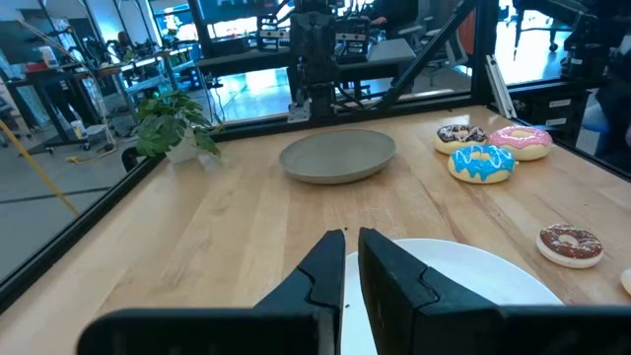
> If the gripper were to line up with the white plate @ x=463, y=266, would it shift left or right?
right
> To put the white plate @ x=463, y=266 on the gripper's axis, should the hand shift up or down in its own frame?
down
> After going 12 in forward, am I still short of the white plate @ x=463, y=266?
no
